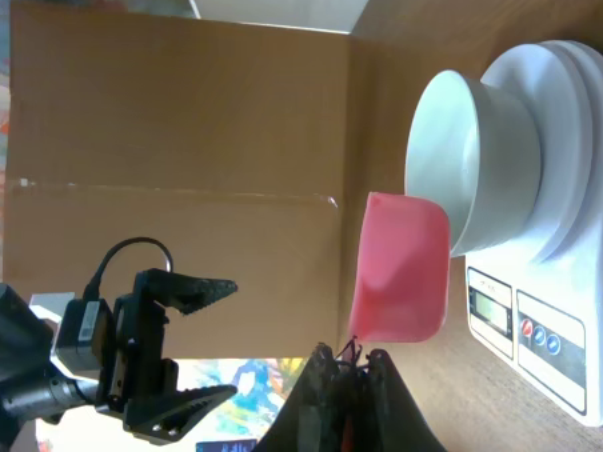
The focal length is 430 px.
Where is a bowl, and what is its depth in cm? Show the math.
Pixel: (498, 192)
Edges: (458, 254), (486, 86)
Apparent size = sqrt((486 - 458)**2 + (254 - 86)**2) = 170 px
Physical size ~ 9.6 cm
Distance from the camera = focal length * physical size / apparent size = 430 * 9.6 / 170 = 24.3 cm
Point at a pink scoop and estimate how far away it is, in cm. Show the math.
Pixel: (403, 254)
Edges: (394, 341), (412, 197)
Apparent size = sqrt((412 - 394)**2 + (341 - 197)**2) = 145 px
Physical size ~ 3.7 cm
Distance from the camera = focal length * physical size / apparent size = 430 * 3.7 / 145 = 11.0 cm
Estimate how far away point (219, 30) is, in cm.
103.0
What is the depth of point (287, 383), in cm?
280.1
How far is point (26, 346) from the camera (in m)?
0.352
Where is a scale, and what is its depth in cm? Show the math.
Pixel: (544, 278)
Edges: (535, 386), (563, 42)
Apparent size = sqrt((563 - 535)**2 + (386 - 42)**2) = 345 px
Physical size ~ 21.6 cm
Distance from the camera = focal length * physical size / apparent size = 430 * 21.6 / 345 = 26.9 cm
